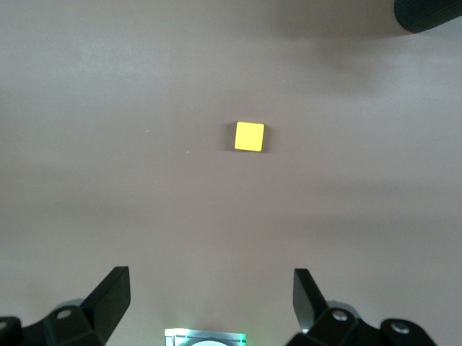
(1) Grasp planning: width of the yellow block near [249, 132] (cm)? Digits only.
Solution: 4.8
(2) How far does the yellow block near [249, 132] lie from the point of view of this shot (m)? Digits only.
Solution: 0.507
